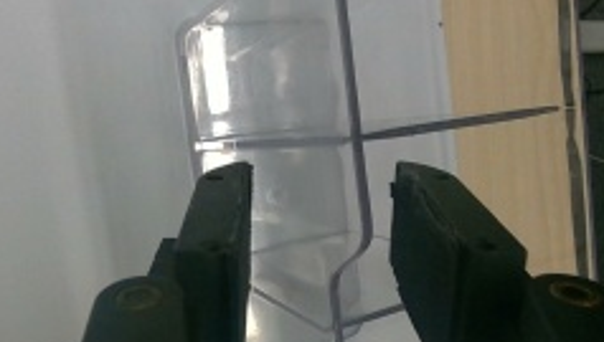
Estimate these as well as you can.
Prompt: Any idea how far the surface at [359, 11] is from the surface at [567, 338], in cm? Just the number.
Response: 17

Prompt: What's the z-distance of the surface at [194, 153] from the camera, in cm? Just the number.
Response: 19

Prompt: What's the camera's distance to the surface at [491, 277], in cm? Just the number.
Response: 8

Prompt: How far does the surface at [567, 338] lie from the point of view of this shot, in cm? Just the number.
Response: 6

